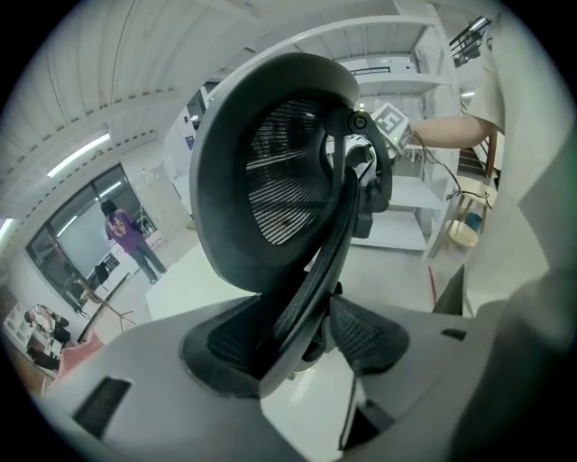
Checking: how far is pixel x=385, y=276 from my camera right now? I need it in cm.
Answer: 104.7
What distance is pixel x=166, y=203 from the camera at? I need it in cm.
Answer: 280.0
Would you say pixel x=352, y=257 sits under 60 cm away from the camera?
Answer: No.
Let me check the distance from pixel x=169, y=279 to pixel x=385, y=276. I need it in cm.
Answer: 157.5
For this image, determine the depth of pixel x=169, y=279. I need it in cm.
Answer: 55.1
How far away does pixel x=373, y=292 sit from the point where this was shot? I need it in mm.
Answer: 981
